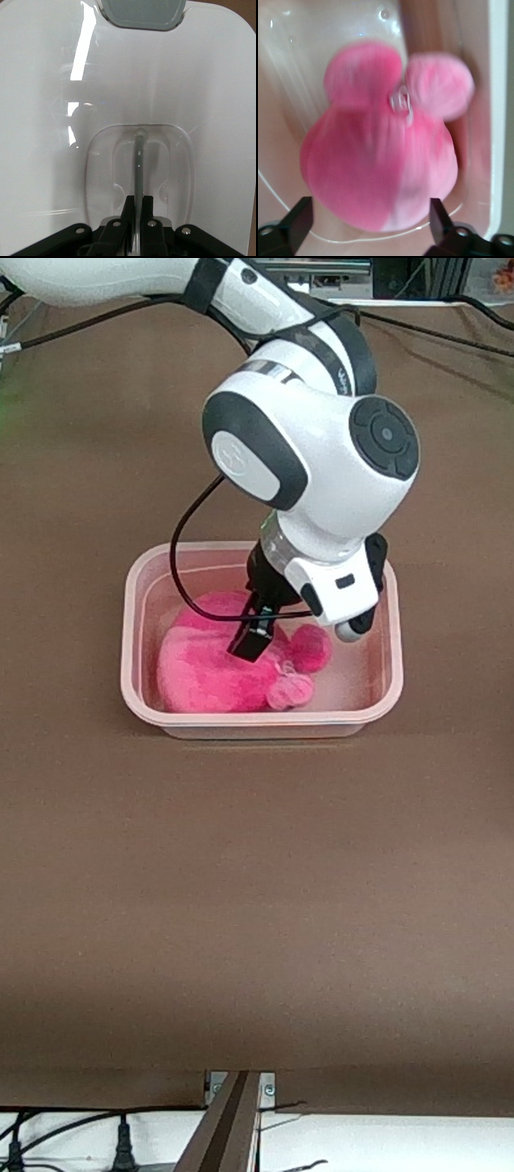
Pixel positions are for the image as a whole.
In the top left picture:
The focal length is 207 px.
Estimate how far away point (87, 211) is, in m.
0.193
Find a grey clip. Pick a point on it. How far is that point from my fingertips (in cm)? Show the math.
Where the fingertips would meet: at (138, 208), depth ≈ 16.4 cm
Grey clip: at (142, 12), depth ≈ 17.0 cm
Forward = object depth − fingertip depth = 17.0 − 16.4 = 0.6 cm
Right of the fingertips ≈ 0.3 cm
Down from the fingertips ≈ -16.0 cm
Total distance = √(forward² + right² + down²) = √(0.6² + 0.3² + (-16.0)²) = 16.0 cm
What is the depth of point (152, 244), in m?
0.093
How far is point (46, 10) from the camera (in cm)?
15.4
